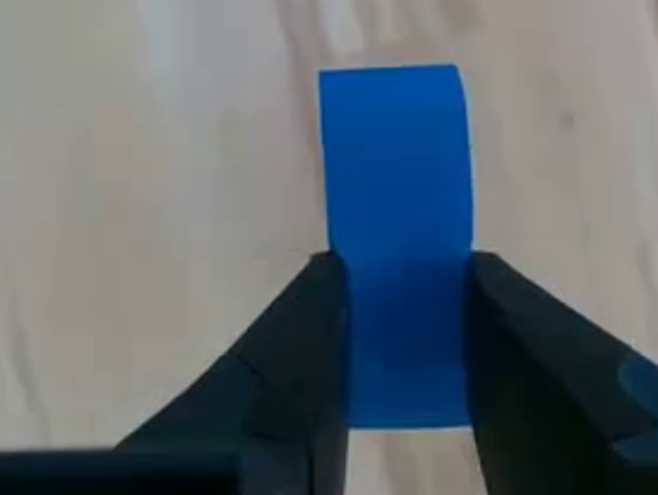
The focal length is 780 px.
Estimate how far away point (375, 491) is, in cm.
19.3
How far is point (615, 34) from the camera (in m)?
0.201
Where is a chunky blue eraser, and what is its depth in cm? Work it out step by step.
Position in the image: (390, 109)
Edges: (391, 69), (414, 426)
Size in pixels = sqrt((414 - 391)^2 + (426 - 69)^2) = 358 px
Physical size: about 4.6 cm
Distance = focal length * physical size / size in pixels = 780 * 4.6 / 358 = 10.0 cm
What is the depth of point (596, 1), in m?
0.201
